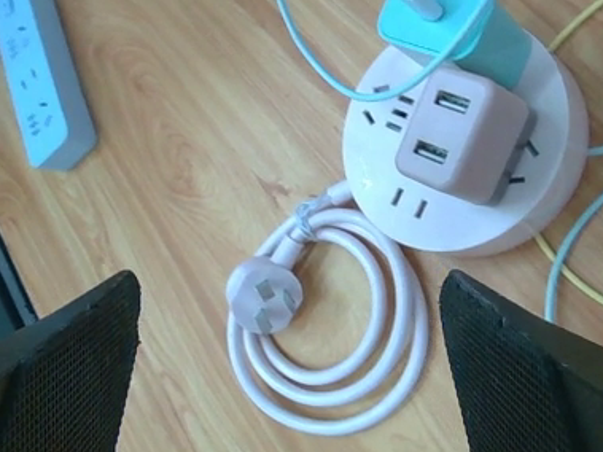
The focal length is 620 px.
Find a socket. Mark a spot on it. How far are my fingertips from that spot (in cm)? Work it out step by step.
Where the fingertips would meet: at (290, 294), depth ≈ 14.9 cm
Socket: at (50, 102), depth ≈ 41.2 cm
Forward = object depth - fingertip depth = 41.2 - 14.9 = 26.3 cm
Right of the fingertips ≈ -16.4 cm
Down from the fingertips ≈ -9.3 cm
Straight-line distance = sqrt(forward^2 + right^2 + down^2) = sqrt(26.3^2 + (-16.4)^2 + (-9.3)^2) = 32.4 cm
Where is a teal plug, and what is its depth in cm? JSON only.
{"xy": [495, 50], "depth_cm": 21.4}
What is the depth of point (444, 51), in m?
0.20
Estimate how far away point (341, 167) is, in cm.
31.6
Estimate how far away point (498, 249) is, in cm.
24.9
